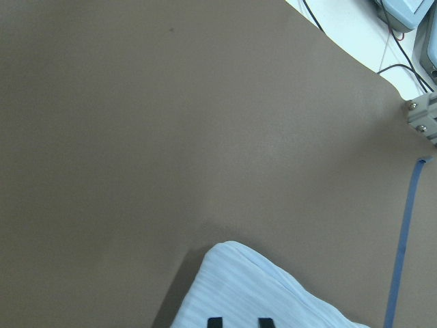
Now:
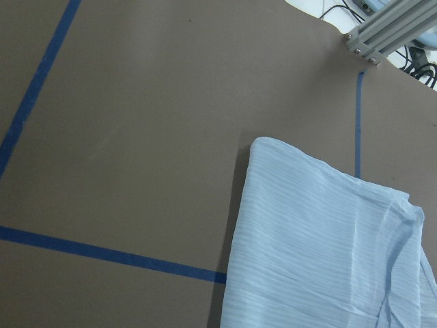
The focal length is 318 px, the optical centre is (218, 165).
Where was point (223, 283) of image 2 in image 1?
out of view
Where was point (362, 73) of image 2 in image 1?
[422, 162]
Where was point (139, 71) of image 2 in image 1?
[49, 87]
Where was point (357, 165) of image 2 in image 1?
[390, 310]
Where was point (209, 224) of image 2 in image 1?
out of view
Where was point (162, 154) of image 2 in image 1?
[31, 240]
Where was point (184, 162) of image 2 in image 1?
[70, 263]
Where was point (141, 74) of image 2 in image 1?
[50, 92]
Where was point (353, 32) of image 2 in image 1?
[420, 101]
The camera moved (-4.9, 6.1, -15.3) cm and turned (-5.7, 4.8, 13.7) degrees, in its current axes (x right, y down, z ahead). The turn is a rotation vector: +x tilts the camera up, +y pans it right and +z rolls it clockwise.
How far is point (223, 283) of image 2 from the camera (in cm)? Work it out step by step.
Same point in image 1: out of view, so can't triangulate
Depth by eye ≈ 31.3 cm
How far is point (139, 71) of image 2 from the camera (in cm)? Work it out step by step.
Same point in image 1: (49, 87)
Lens distortion: small
Without the rotation = (49, 87) rotated by (5.7, -4.8, -13.7) degrees = (-10, 97)
Parallax in x = -10 − 139 = -149 px
Pixels from centre = -10 − 218 = -228 px
Depth = (focal length × move right − pixels from centre × move ahead) / parallax = (318 × (-4.9) − (-228) × (-15.3)) / (-149) = (-1558.2 − 3488.4) / (-149) = -5046.6 / (-149) = 33.9 cm
